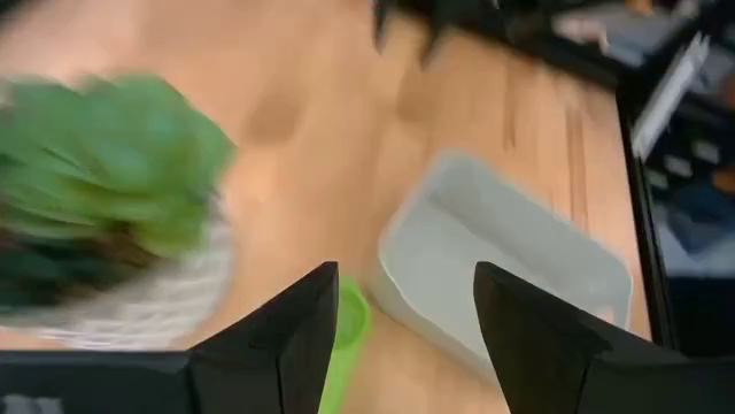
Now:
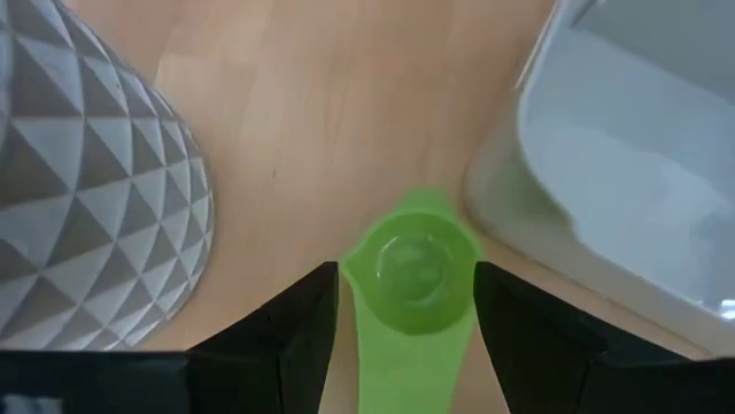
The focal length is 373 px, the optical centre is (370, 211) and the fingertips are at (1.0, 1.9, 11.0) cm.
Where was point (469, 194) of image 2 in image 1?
[367, 279]
